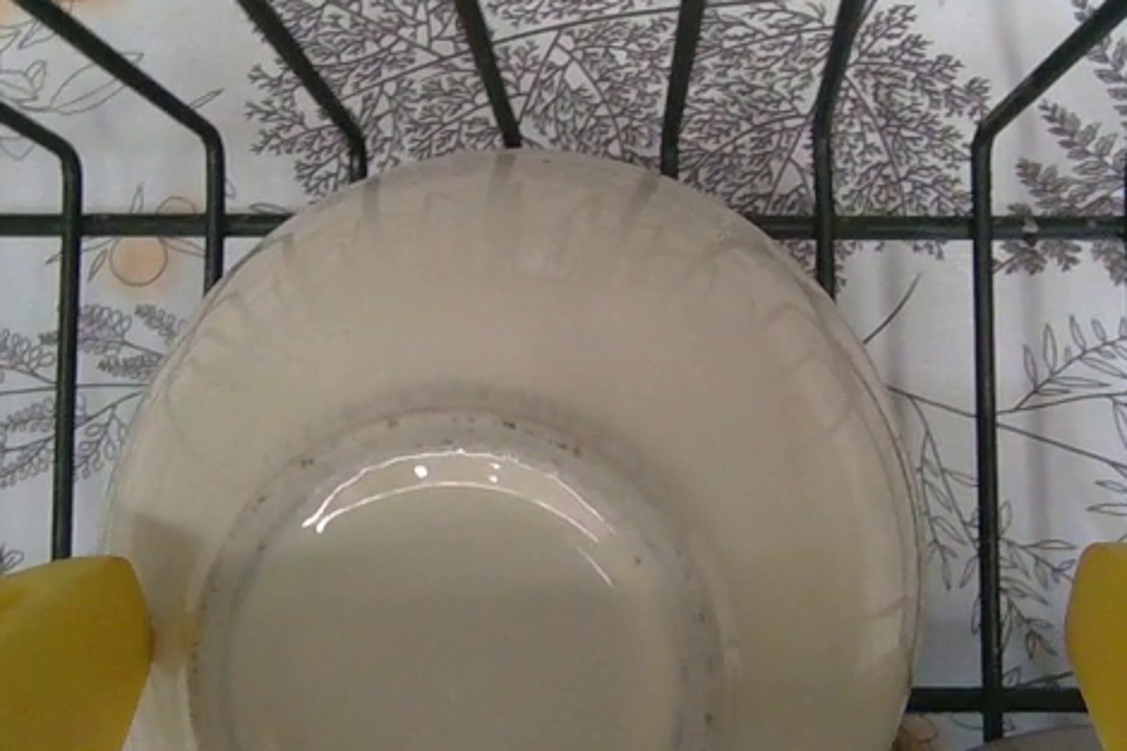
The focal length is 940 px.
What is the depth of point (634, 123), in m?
0.181
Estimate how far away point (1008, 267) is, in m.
0.175
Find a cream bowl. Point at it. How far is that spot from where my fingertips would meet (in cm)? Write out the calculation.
Where the fingertips would meet: pixel (608, 596), depth ≈ 9.3 cm
Cream bowl: pixel (519, 507), depth ≈ 8.9 cm
Forward = object depth - fingertip depth = 8.9 - 9.3 = -0.4 cm
Right of the fingertips ≈ -0.9 cm
Down from the fingertips ≈ -1.0 cm
Total distance = √(forward² + right² + down²) = √((-0.4)² + (-0.9)² + (-1.0)²) = 1.4 cm
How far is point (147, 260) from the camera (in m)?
0.184
